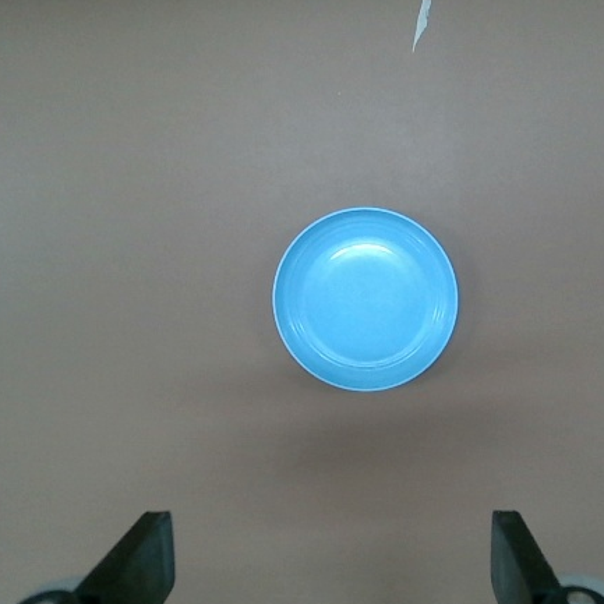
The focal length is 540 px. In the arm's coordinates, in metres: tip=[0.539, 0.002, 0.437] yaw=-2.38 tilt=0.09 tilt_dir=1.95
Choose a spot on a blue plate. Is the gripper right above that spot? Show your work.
Blue plate: at (366, 285)
Going straight down, the gripper lands at: (372, 306)
Error right in the image ~ -0.007 m
Error up in the image ~ 0.023 m
Image right, in the arm's axes = (cos(yaw), sin(yaw)) = (cos(-2.38), sin(-2.38)) = (-0.724, -0.690)
Image up, in the arm's axes = (-sin(yaw), cos(yaw)) = (0.690, -0.724)
Move = error right * image right + error up * image up = -0.007 * (-0.724, -0.690) + 0.023 * (0.690, -0.724) = (0.021, -0.012) m
Target = tip + move = (0.539, 0.002) + (0.021, -0.012) = (0.560, -0.010) m
Length of the move = sqrt(0.021**2 + (-0.012)**2) = 0.024 m
Lined up (within 0.02 m)? 0.024 >= 0.02, so no
